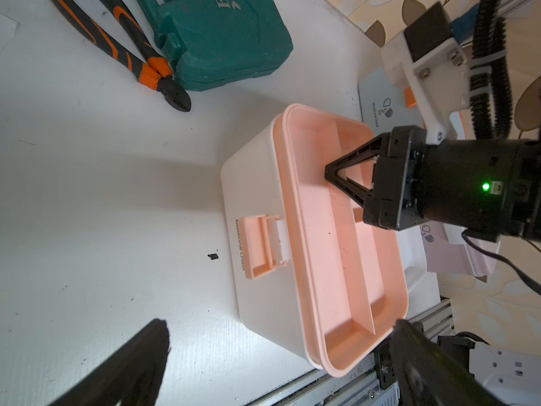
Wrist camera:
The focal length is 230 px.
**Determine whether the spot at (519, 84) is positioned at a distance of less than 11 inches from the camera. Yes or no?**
no

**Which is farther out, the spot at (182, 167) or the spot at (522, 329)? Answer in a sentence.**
Of the spot at (182, 167) and the spot at (522, 329), the camera is farther from the spot at (522, 329).

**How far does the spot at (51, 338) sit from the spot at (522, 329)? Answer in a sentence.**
Going straight from the spot at (522, 329) to the spot at (51, 338) covers 35.4 inches.

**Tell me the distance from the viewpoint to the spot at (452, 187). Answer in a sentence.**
The spot at (452, 187) appears at a camera distance of 5.9 inches.

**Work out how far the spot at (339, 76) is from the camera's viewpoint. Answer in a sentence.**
In this image, the depth of the spot at (339, 76) is roughly 19.9 inches.

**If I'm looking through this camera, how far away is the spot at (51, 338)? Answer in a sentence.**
The spot at (51, 338) has a depth from the camera of 7.9 inches.

